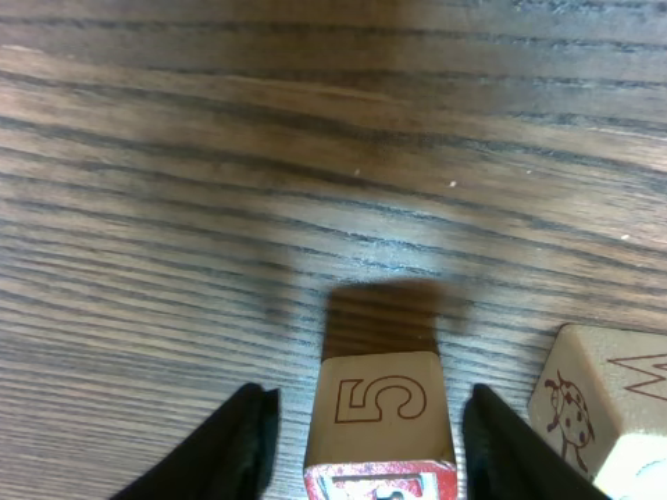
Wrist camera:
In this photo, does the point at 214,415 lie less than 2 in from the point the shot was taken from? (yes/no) No.
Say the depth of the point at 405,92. Approx. 3.2 in.
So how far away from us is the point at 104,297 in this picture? Approx. 4.4 in.
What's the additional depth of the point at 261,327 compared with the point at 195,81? Approx. 1.0 in.
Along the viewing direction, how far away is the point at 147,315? Approx. 4.5 in.
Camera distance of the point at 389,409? Approx. 3.7 in.
